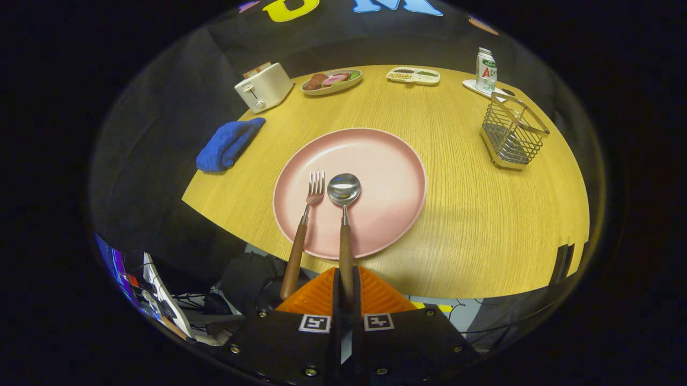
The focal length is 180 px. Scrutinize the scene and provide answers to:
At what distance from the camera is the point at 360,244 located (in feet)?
0.601

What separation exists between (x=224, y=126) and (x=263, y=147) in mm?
186

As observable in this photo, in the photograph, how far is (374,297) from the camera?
3.64 inches

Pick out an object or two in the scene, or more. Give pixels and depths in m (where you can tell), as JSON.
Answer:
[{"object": "blue cloth", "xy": [228, 143], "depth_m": 0.328}, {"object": "white toaster", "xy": [263, 87], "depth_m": 0.366}, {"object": "spoon", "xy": [344, 193], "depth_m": 0.209}, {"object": "pink plate", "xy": [387, 177], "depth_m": 0.217}, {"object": "fork", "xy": [306, 214], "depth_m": 0.203}, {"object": "drink carton", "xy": [486, 69]}]

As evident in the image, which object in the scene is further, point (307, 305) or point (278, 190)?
point (278, 190)

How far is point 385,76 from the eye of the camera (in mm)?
405

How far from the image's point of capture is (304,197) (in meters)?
0.235

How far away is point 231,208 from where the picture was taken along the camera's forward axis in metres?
0.284

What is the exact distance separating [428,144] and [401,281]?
0.218 meters

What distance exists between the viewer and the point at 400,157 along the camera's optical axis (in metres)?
0.219

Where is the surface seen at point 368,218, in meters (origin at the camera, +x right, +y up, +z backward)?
(0.023, -0.024, -0.199)

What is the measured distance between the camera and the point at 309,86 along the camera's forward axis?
417 millimetres

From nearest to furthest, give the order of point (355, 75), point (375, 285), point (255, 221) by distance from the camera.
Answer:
point (375, 285) → point (255, 221) → point (355, 75)

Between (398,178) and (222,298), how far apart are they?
4.649 feet

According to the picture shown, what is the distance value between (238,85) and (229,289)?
2.984 ft

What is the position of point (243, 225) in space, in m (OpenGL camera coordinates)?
(-0.173, -0.049, -0.254)

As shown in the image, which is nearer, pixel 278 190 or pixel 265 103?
pixel 278 190

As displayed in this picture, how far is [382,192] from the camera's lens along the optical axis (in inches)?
8.24
